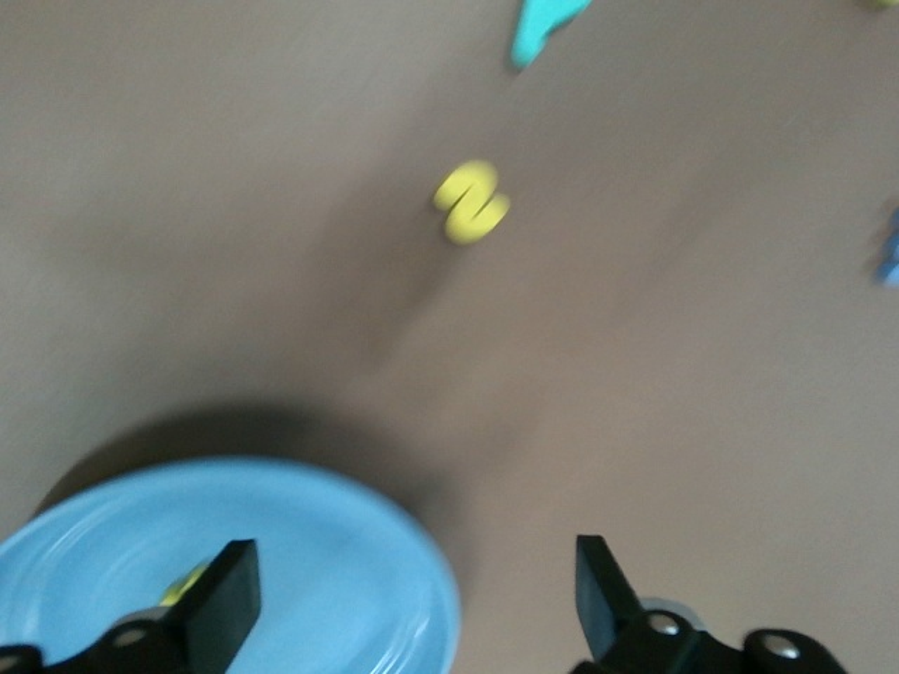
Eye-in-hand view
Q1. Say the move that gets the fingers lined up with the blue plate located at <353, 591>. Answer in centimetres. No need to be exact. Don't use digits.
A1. four centimetres to the left / six centimetres down

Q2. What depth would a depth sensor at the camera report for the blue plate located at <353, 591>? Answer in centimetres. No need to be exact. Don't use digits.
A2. twenty-five centimetres

